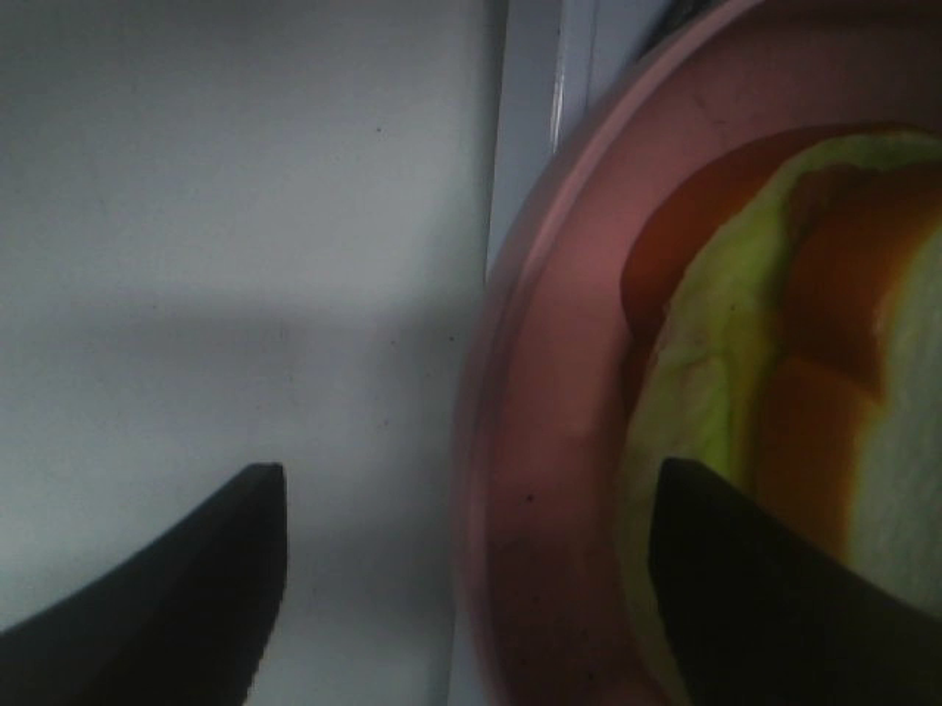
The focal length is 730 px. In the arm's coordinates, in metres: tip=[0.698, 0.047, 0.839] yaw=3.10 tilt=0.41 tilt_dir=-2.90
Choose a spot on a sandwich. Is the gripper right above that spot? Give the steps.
Sandwich: at (780, 369)
Where the gripper would land: (333, 356)
Error right in the image ~ 0.081 m
Error up in the image ~ 0.010 m
Image right, in the arm's axes = (cos(yaw), sin(yaw)) = (cos(3.10), sin(3.10)) = (-0.999, 0.042)
Image up, in the arm's axes = (-sin(yaw), cos(yaw)) = (-0.042, -0.999)
Move = error right * image right + error up * image up = 0.081 * (-0.999, 0.042) + 0.010 * (-0.042, -0.999) = (-0.081, -0.007) m
New position = tip + move = (0.698, 0.047) + (-0.081, -0.007) = (0.617, 0.040) m
Length of the move = sqrt((-0.081)**2 + (-0.007)**2) = 0.081 m
Lined up (within 0.02 m)? 0.081 >= 0.02, so no
